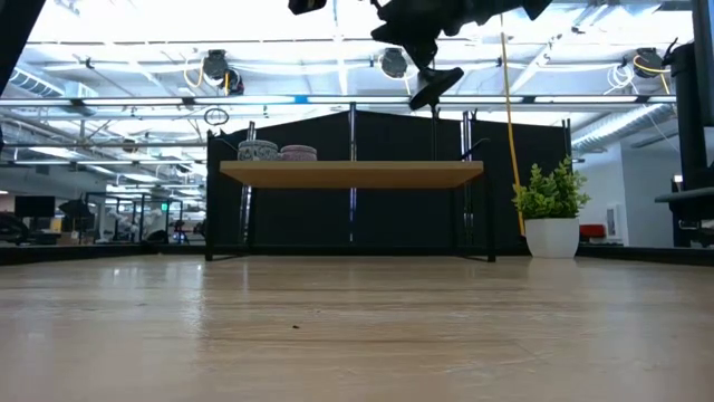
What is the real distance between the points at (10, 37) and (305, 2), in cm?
33.6
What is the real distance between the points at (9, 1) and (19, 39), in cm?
3.9
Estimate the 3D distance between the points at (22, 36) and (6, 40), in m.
0.021
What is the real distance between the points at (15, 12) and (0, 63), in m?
0.056
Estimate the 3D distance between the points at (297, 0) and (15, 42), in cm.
32.0
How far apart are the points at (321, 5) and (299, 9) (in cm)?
3.6
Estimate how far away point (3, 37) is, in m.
0.389
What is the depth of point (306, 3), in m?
0.498
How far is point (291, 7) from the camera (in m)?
0.483
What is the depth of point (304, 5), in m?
0.497
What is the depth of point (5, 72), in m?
0.402
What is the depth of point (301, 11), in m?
0.495
